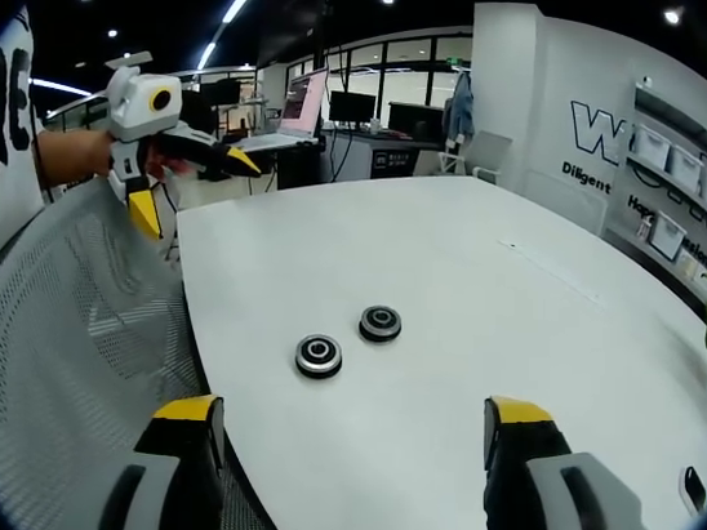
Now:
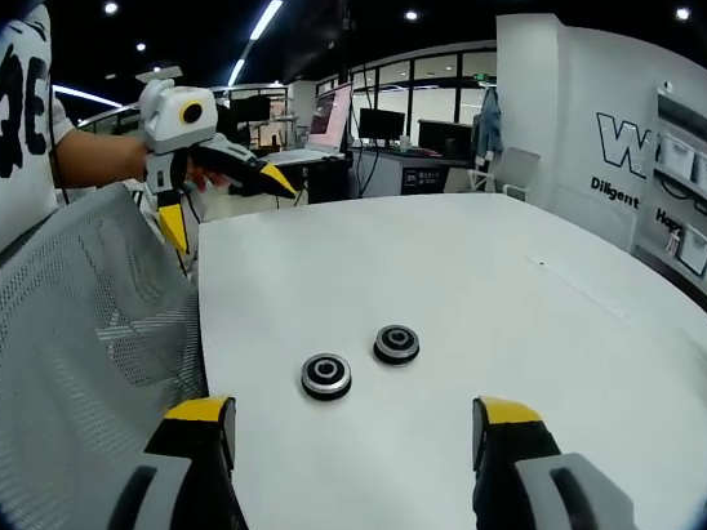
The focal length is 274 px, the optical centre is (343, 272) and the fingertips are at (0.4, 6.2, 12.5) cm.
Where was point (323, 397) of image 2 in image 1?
[317, 375]
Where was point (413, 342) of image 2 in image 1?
[396, 321]
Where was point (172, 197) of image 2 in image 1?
[140, 184]
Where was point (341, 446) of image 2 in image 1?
[338, 421]
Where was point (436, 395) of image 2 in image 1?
[420, 371]
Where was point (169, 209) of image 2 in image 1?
[139, 195]
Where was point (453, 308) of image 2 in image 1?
[430, 289]
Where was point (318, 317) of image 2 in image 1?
[303, 300]
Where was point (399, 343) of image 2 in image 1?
[382, 322]
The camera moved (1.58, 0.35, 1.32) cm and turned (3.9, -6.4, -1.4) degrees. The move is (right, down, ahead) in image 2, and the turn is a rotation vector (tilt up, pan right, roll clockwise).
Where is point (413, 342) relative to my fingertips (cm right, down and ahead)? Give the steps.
Same point in image 1: (396, 321)
Lens distortion: too large to triangulate
Depth by eye: about 25.2 cm
Right of the camera: about 6.8 cm
Down from the camera: about 6.7 cm
From the fingertips = (right, down, depth) - fingertips = (6.8, 6.7, 25.2) - (0.4, 6.2, 12.5) = (6.4, 0.5, 12.7) cm
Is that point where the fingertips would close? no
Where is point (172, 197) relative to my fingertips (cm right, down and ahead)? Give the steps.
Same point in image 1: (140, 184)
Lens distortion: too large to triangulate
Depth by eye: about 22.5 cm
Right of the camera: about -16.9 cm
Down from the camera: about -7.4 cm
From the fingertips = (right, down, depth) - fingertips = (-16.9, -7.4, 22.5) - (0.4, 6.2, 12.5) = (-17.3, -13.6, 10.0) cm
Is that point where the fingertips would close? no
